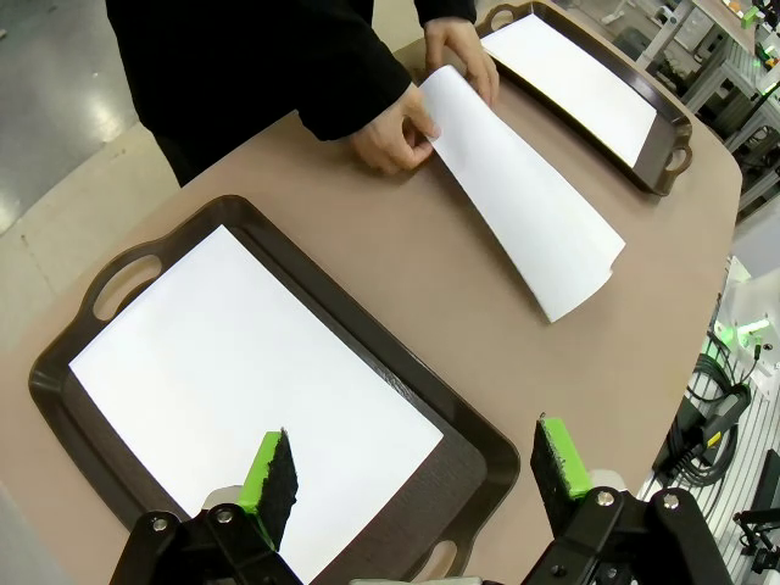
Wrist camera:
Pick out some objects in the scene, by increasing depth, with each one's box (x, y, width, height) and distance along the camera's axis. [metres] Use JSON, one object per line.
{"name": "dark brown tray", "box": [29, 196, 490, 388], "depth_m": 0.380}
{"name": "coiled black cable", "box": [674, 424, 65, 64], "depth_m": 0.561}
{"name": "dark brown tray", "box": [477, 1, 215, 195], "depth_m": 0.610}
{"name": "coiled black cable", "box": [686, 353, 48, 50], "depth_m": 0.654}

